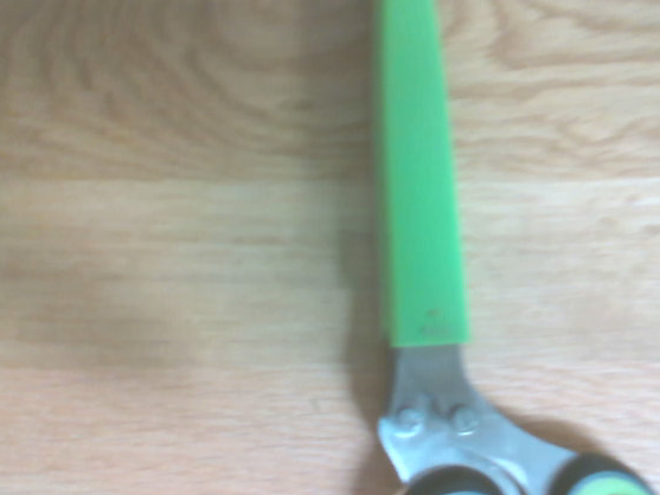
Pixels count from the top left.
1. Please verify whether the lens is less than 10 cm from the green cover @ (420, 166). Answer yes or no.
No
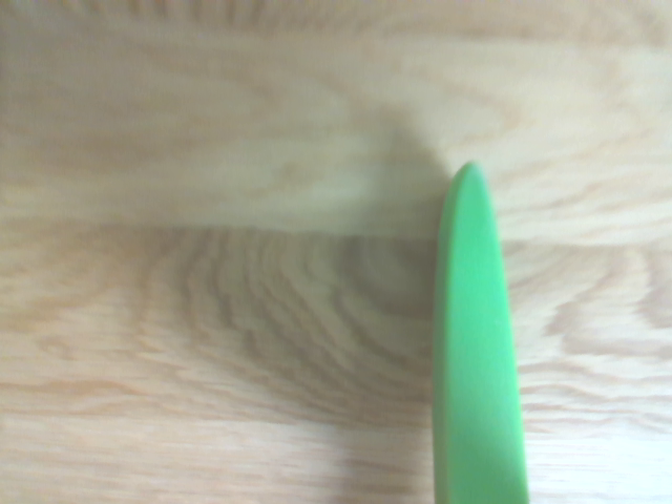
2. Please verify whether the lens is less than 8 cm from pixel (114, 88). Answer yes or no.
No
